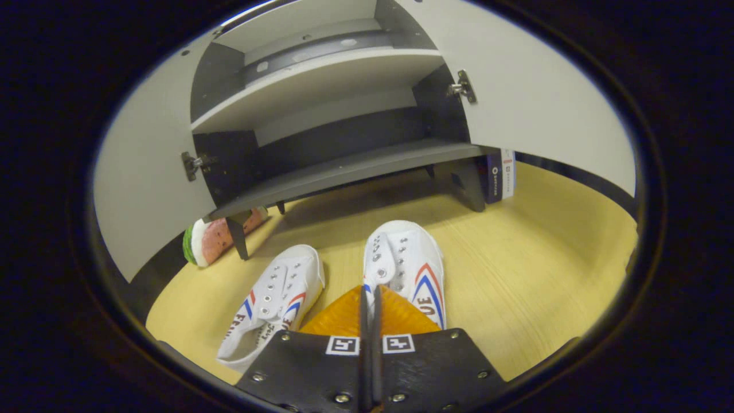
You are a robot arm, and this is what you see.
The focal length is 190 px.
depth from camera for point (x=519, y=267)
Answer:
15.5 centimeters.
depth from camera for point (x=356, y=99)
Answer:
43.2 centimeters.
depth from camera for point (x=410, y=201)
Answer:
39.2 centimeters.
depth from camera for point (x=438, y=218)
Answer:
30.1 centimeters.
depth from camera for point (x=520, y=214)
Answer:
23.8 centimeters.
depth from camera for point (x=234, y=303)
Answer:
20.1 centimeters.
